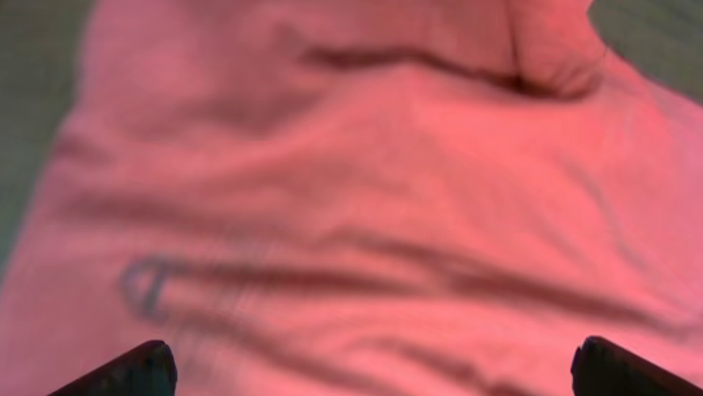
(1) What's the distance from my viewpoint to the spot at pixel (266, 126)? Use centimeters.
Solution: 22.3
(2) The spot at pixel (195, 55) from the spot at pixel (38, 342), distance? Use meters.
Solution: 0.165
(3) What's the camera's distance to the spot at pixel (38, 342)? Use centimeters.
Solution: 22.2
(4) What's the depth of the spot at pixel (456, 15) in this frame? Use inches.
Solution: 9.1
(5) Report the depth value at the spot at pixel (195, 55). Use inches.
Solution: 8.3
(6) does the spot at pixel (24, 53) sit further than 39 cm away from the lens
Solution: No
